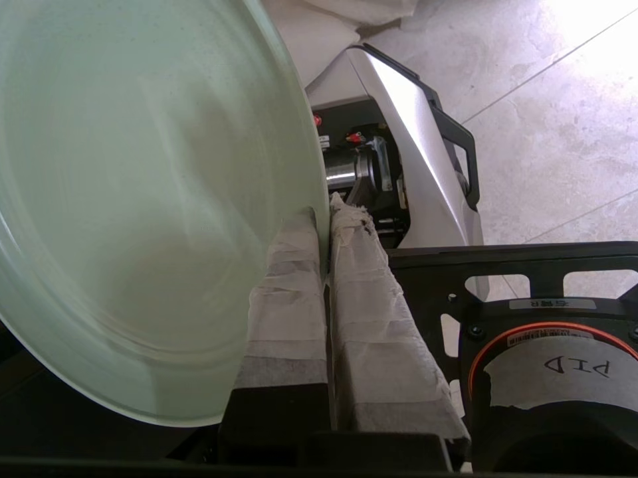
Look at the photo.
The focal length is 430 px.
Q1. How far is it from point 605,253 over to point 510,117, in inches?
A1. 34.1 inches.

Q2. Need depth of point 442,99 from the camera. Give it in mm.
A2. 1037 millimeters.

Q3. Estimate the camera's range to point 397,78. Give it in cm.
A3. 82.8 centimeters.

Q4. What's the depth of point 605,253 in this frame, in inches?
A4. 9.5 inches.

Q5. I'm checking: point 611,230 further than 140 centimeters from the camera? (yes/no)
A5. No.

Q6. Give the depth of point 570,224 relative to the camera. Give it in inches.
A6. 41.9 inches.

